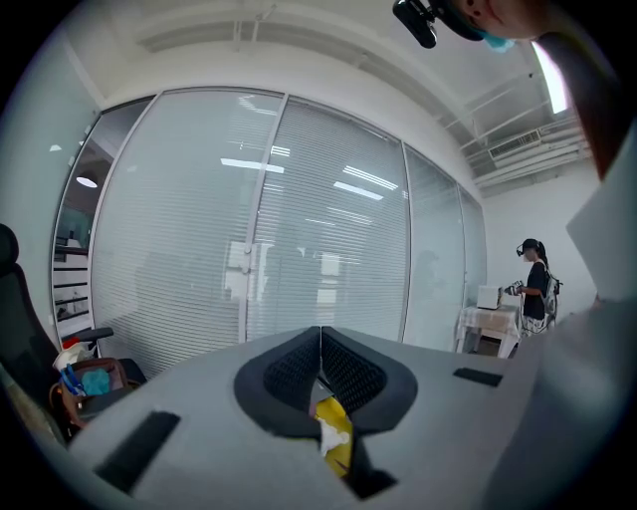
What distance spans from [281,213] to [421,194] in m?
1.208

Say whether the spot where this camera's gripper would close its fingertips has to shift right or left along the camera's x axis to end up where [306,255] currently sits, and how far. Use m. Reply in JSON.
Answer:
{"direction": "left", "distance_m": 0.078}

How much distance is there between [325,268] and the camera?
0.812 meters

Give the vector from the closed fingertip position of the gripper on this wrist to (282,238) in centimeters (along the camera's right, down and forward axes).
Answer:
(-19.8, -12.9, 63.8)

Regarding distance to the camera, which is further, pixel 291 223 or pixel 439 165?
pixel 439 165

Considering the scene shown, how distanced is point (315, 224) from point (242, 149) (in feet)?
1.987

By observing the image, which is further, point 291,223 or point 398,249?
point 398,249

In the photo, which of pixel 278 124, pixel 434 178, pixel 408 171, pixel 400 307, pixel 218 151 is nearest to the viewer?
pixel 218 151

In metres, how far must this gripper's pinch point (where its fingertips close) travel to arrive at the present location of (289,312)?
0.692

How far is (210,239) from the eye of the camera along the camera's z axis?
2.069ft

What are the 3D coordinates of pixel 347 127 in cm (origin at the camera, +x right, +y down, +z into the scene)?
(21.9, -97.8, 94.8)

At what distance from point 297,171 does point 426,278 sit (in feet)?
4.097

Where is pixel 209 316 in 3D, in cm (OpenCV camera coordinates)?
(-53.7, 30.8, 60.6)

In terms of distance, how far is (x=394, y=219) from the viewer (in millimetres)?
1002

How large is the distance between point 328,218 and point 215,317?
0.792 metres

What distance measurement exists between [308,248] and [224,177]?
588 millimetres

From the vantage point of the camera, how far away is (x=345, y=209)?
34.51 inches

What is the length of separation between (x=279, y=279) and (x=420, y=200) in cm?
128.4

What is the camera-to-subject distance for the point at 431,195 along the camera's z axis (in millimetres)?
1192

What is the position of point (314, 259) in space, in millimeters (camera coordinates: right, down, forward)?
(-29, 33, 794)

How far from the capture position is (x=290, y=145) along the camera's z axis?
2.603 feet

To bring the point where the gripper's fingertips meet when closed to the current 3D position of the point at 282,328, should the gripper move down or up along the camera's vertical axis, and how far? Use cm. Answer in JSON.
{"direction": "down", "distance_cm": 33.5}

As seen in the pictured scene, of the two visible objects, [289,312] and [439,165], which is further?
[439,165]

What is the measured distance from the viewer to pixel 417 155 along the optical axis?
1201mm

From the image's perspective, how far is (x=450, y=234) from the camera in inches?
49.66

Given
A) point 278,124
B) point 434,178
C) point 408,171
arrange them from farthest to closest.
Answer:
point 434,178
point 408,171
point 278,124

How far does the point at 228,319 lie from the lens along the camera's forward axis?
2.089 ft
